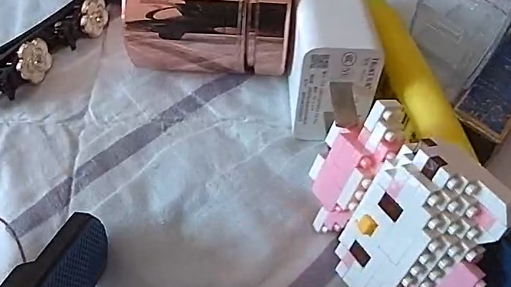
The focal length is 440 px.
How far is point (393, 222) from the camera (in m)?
0.09
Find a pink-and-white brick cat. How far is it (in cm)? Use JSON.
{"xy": [409, 219], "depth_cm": 8.9}
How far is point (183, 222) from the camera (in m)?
0.12
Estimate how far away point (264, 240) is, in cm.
11.5
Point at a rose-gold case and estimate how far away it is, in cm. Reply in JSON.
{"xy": [202, 12], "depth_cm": 12.9}
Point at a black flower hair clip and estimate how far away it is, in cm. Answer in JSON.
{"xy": [44, 41], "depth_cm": 15.1}
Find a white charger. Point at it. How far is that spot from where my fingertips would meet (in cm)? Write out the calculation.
Where the fingertips would meet: pixel (285, 204), depth ≈ 13.1 cm
White charger: pixel (335, 46), depth ≈ 11.7 cm
Forward = object depth - fingertip depth = 11.7 - 13.1 = -1.4 cm
Right of the fingertips ≈ 1.3 cm
Down from the fingertips ≈ -4.6 cm
Distance = √(forward² + right² + down²) = √((-1.4)² + 1.3² + (-4.6)²) = 5.0 cm
